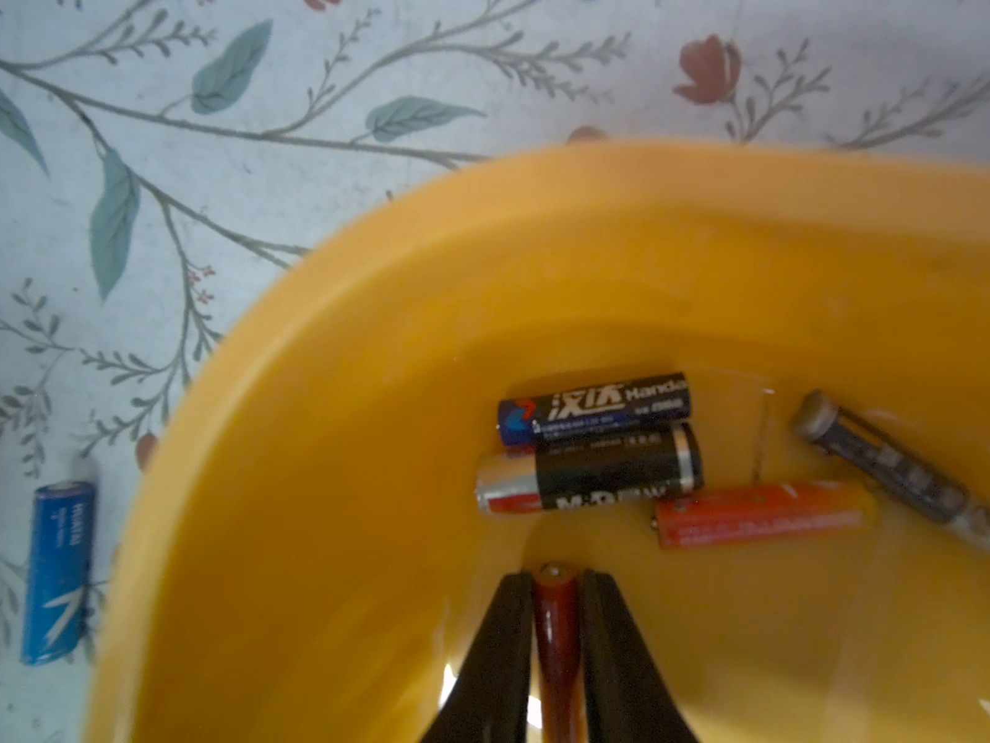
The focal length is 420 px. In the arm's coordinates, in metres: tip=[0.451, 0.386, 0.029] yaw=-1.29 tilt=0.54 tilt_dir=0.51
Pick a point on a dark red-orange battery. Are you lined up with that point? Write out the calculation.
Dark red-orange battery: at (556, 643)
Spot straight below the gripper: (557, 601)
Gap right in the picture ≈ 0.002 m
Gap up in the picture ≈ 0.000 m
Picture right, in the arm's axes = (cos(yaw), sin(yaw)) = (cos(-1.29), sin(-1.29)) = (0.277, -0.961)
Picture up, in the arm's axes = (-sin(yaw), cos(yaw)) = (0.961, 0.277)
Move = gap right × picture right + gap up × picture up = 0.002 × (0.277, -0.961) + 0.000 × (0.961, 0.277) = (0.001, -0.002) m
Target = tip + move = (0.451, 0.386) + (0.001, -0.002) = (0.452, 0.384) m
Distance to move = √(0.001² + (-0.002)²) = 0.002 m
Lined up (within 0.02 m)? 0.002 < 0.02, so yes
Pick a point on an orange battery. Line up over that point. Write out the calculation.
Orange battery: at (763, 514)
Spot straight below the gripper: (557, 601)
Gap right in the picture ≈ 0.044 m
Gap up in the picture ≈ 0.020 m
Picture right, in the arm's axes = (cos(yaw), sin(yaw)) = (cos(-1.29), sin(-1.29)) = (0.277, -0.961)
Picture up, in the arm's axes = (-sin(yaw), cos(yaw)) = (0.961, 0.277)
Move = gap right × picture right + gap up × picture up = 0.044 × (0.277, -0.961) + 0.020 × (0.961, 0.277) = (0.031, -0.037) m
Target = tip + move = (0.451, 0.386) + (0.031, -0.037) = (0.482, 0.349) m
Distance to move = √(0.031² + (-0.037)²) = 0.048 m
Already lined up (within 0.02 m)? 0.048 ≥ 0.02, so no
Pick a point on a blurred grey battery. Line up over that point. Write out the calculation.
Blurred grey battery: at (904, 475)
Spot straight below the gripper: (557, 601)
Gap right in the picture ≈ 0.074 m
Gap up in the picture ≈ 0.029 m
Picture right, in the arm's axes = (cos(yaw), sin(yaw)) = (cos(-1.29), sin(-1.29)) = (0.277, -0.961)
Picture up, in the arm's axes = (-sin(yaw), cos(yaw)) = (0.961, 0.277)
Move = gap right × picture right + gap up × picture up = 0.074 × (0.277, -0.961) + 0.029 × (0.961, 0.277) = (0.048, -0.063) m
Target = tip + move = (0.451, 0.386) + (0.048, -0.063) = (0.499, 0.323) m
Distance to move = √(0.048² + (-0.063)²) = 0.079 m
Already lined up (within 0.02 m)? 0.079 ≥ 0.02, so no
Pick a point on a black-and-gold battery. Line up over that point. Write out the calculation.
Black-and-gold battery: at (590, 466)
Spot straight below the gripper: (557, 601)
Gap right in the picture ≈ 0.009 m
Gap up in the picture ≈ 0.030 m
Picture right, in the arm's axes = (cos(yaw), sin(yaw)) = (cos(-1.29), sin(-1.29)) = (0.277, -0.961)
Picture up, in the arm's axes = (-sin(yaw), cos(yaw)) = (0.961, 0.277)
Move = gap right × picture right + gap up × picture up = 0.009 × (0.277, -0.961) + 0.030 × (0.961, 0.277) = (0.031, 0.000) m
Target = tip + move = (0.451, 0.386) + (0.031, 0.000) = (0.482, 0.386) m
Distance to move = √(0.031² + 0.000²) = 0.031 m
Already lined up (within 0.02 m)? 0.031 ≥ 0.02, so no
